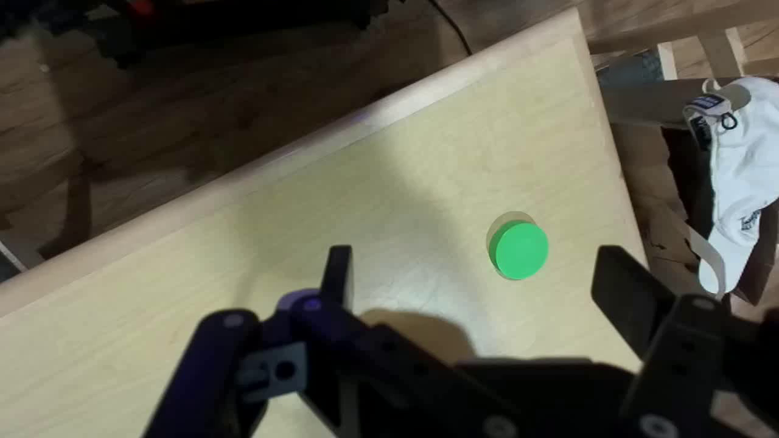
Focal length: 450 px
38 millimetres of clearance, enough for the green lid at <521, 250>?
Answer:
No
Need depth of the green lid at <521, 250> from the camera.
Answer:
531 millimetres
